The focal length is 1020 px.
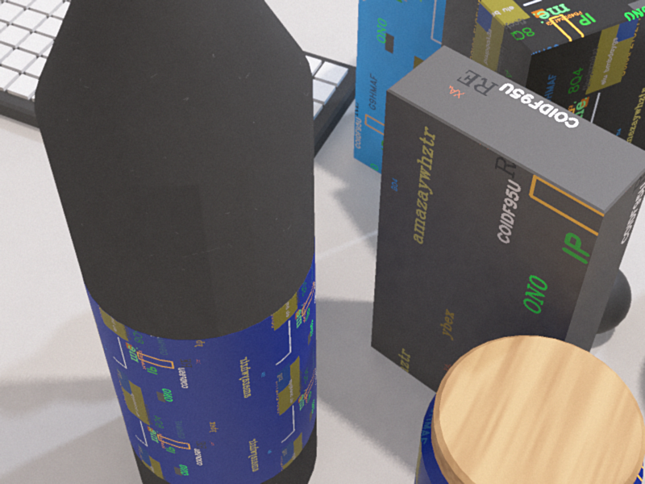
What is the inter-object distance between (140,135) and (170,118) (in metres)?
0.010

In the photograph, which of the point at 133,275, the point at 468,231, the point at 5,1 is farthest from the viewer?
the point at 5,1

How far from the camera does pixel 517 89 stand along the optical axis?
0.402 meters

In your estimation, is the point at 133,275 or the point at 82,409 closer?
the point at 133,275

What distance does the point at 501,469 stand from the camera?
13.91 inches

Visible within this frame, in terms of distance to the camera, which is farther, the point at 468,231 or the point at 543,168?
the point at 468,231

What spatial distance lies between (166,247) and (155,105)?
5.0 centimetres

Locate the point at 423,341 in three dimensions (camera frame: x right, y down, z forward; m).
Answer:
(0.049, 0.049, 0.498)

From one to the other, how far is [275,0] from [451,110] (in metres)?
0.371

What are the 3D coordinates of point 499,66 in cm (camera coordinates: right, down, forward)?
(8.0, -7.9, 46.2)

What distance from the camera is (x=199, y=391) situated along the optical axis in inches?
14.93

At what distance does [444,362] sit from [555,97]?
0.137 metres

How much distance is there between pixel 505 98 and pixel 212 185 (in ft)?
0.493

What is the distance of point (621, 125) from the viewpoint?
0.506m

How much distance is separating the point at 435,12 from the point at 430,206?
0.127 metres

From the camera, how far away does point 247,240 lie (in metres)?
0.324

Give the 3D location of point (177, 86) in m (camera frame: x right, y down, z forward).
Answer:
(-0.040, -0.043, 0.285)

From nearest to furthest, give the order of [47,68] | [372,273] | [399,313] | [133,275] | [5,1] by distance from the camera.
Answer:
[47,68] < [133,275] < [399,313] < [372,273] < [5,1]

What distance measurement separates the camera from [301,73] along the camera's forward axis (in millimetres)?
316

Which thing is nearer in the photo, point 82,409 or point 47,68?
point 47,68

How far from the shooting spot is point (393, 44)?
21.36 inches

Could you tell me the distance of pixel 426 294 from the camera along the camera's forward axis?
47.1cm

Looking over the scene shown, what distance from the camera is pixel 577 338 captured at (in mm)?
437
